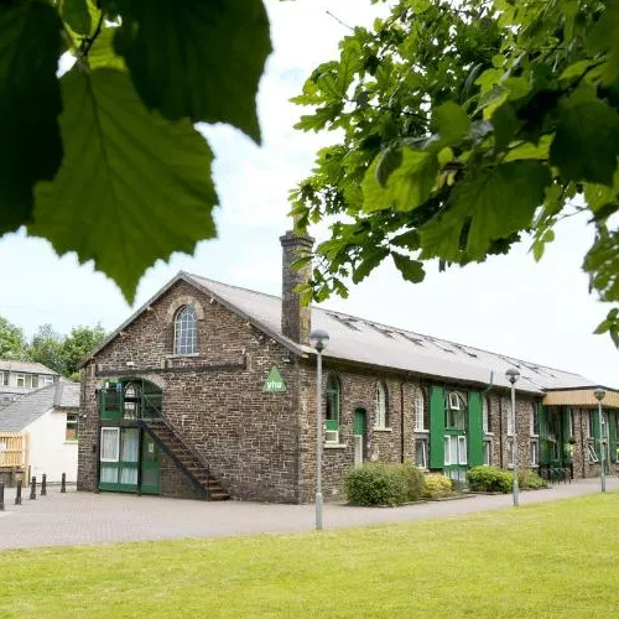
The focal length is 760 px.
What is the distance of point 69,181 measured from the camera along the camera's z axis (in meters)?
0.75

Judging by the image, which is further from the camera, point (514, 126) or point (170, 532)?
point (170, 532)

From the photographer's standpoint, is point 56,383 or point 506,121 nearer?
point 506,121

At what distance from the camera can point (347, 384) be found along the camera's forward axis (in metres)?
23.9

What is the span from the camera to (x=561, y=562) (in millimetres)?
11371

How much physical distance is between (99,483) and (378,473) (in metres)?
9.96

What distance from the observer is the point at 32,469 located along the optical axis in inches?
1291

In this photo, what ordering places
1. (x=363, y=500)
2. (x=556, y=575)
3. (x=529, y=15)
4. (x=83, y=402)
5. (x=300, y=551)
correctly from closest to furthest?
(x=529, y=15)
(x=556, y=575)
(x=300, y=551)
(x=363, y=500)
(x=83, y=402)

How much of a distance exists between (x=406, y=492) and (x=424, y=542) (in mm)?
8830

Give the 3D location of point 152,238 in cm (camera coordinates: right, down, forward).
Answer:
(-16, -7, 78)

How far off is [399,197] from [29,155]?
1536 millimetres

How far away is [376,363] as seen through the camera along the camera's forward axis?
2475 cm

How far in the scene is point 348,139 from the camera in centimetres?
455

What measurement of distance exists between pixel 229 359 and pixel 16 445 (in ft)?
33.0

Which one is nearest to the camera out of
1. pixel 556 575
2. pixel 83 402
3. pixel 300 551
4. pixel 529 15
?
pixel 529 15

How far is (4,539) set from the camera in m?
13.7

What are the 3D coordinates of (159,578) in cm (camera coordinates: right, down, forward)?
(-194, 346, 982)

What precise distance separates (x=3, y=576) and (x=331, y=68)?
8.63 meters

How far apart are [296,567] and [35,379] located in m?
39.0

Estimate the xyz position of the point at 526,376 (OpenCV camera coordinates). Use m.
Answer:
(11.81, 3.66, 41.61)

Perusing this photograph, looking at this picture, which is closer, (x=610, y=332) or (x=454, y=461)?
(x=610, y=332)

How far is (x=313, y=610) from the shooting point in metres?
8.15

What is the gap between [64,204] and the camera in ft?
2.50
